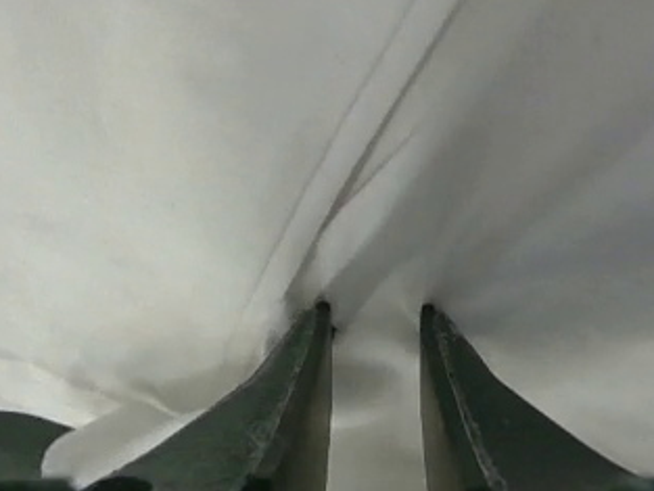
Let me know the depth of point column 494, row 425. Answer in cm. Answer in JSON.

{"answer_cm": 9.1}

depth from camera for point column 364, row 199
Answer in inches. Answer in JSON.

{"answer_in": 5.1}

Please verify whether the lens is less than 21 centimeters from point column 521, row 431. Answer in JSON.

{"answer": true}

